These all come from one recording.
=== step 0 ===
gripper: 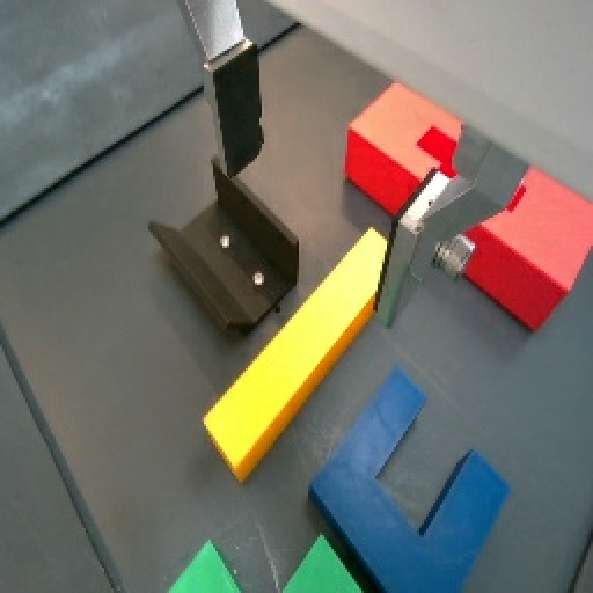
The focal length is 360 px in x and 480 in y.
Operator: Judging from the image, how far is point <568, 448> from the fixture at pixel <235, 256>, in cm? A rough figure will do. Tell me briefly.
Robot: Somewhere around 32 cm.
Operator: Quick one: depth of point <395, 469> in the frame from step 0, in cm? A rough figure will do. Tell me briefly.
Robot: Estimated at 28 cm.
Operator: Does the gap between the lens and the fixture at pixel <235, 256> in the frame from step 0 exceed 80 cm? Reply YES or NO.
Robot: NO
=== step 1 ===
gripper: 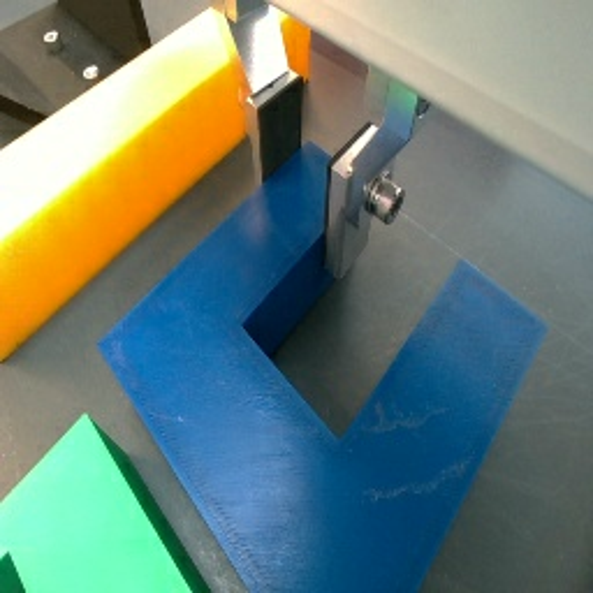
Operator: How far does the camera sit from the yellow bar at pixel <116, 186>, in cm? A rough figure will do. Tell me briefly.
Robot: 16 cm.
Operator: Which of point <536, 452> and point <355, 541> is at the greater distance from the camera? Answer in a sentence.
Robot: Point <536, 452> is further away.
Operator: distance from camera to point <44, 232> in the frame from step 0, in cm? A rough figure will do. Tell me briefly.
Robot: 39 cm from the camera.
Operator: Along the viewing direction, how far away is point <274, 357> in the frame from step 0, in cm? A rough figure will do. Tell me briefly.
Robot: 28 cm from the camera.
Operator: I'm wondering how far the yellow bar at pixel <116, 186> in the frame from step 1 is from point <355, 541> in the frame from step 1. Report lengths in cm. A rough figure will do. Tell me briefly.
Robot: roughly 14 cm
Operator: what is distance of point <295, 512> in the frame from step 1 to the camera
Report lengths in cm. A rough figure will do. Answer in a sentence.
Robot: It's roughly 10 cm from the lens.
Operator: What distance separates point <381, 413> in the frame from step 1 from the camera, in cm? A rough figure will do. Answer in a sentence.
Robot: Point <381, 413> in the frame from step 1 sits about 11 cm away.
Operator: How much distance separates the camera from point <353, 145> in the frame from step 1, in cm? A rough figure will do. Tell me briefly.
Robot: About 12 cm.
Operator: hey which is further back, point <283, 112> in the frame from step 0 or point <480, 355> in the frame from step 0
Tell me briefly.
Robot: Point <283, 112> in the frame from step 0, by depth.
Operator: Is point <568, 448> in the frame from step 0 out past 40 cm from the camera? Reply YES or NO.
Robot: NO
